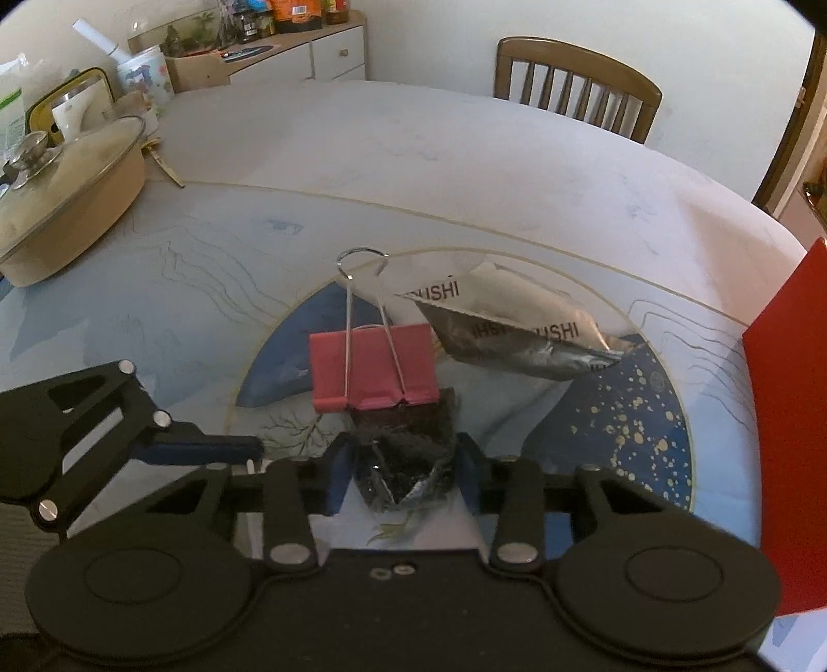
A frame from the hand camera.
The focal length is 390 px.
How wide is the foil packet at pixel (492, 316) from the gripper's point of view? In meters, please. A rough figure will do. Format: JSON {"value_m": 0.04}
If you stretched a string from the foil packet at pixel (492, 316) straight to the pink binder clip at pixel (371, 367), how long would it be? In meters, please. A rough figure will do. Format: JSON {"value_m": 0.05}
